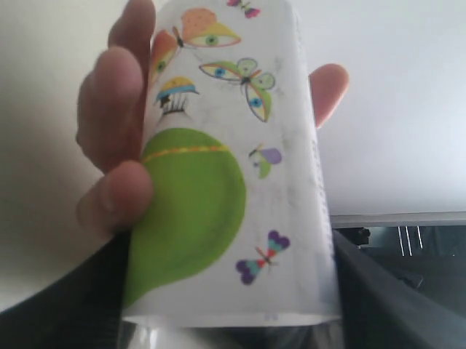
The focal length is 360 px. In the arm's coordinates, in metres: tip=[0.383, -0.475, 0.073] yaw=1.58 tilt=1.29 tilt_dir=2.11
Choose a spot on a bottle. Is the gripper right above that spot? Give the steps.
Bottle: pixel (226, 182)
Going straight down, the gripper lands at: (19, 245)
Gap right in the image ≈ -0.035 m, after correcting for the viewing angle (in raw pixels, the point is right of the landing spot)
Gap up in the image ≈ 0.021 m
Image right, in the arm's axes = (cos(yaw), sin(yaw)) = (cos(1.58), sin(1.58)) = (-0.009, 1.000)
Image up, in the arm's axes = (-sin(yaw), cos(yaw)) = (-1.000, -0.009)
Move = gap right × image right + gap up × image up = -0.035 × (-0.009, 1.000) + 0.021 × (-1.000, -0.009) = (-0.021, -0.035) m
New position = tip + move = (0.383, -0.475) + (-0.021, -0.035) = (0.362, -0.510) m
Distance to move = √((-0.021)² + (-0.035)²) = 0.041 m
Lined up (within 0.02 m)? 0.041 ≥ 0.02, so no
